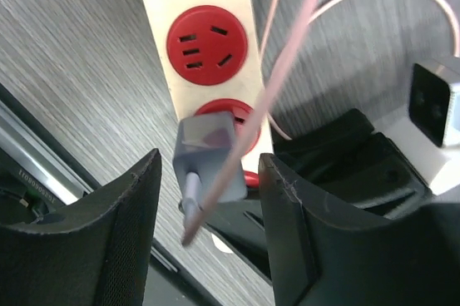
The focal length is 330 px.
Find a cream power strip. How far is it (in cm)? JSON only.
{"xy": [202, 43], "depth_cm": 13.9}
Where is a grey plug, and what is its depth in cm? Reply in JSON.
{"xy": [210, 155], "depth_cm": 13.2}
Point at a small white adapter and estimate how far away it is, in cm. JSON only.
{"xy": [443, 126], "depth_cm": 16.8}
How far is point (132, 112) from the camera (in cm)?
20.5
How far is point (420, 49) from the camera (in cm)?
21.4
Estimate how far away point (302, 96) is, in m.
0.219
